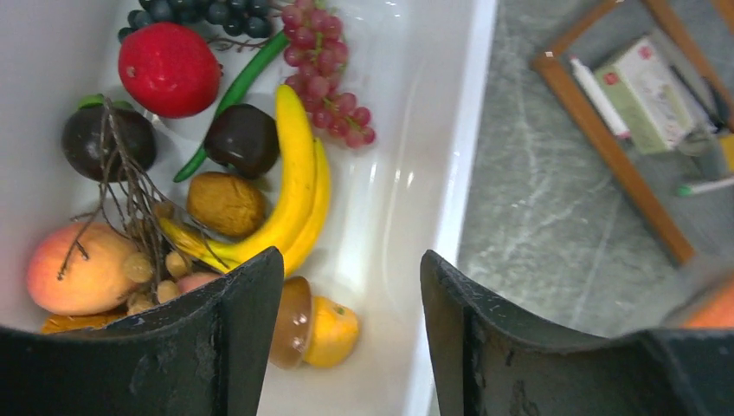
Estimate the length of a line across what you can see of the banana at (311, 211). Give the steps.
Real span ≈ 9.8 cm
Opposite edges: (293, 271), (327, 159)
Span in pixels = sqrt((327 - 293)^2 + (271 - 159)^2) = 117 px
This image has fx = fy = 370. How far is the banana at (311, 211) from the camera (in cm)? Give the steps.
Distance from the camera = focal length * real span / span in pixels = 370 * 9.8 / 117 = 31.0 cm
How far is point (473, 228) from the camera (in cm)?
40.6
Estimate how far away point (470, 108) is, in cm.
24.9
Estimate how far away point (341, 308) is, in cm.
33.7
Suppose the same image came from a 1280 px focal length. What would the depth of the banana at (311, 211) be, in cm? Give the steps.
Distance from the camera = focal length * real span / span in pixels = 1280 * 9.8 / 117 = 107.2 cm
